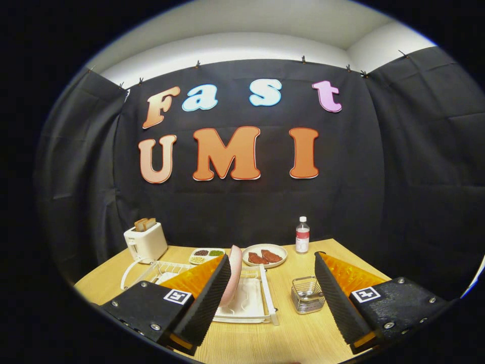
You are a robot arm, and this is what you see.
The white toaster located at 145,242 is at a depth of 53.3 centimeters.
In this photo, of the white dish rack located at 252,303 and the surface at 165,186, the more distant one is the surface at 165,186.
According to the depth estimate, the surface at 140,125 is 85.7 centimeters from the camera.
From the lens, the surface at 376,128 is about 67.2 centimeters away.
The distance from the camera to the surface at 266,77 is 78.6 centimeters.
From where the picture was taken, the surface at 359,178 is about 71.7 centimeters away.
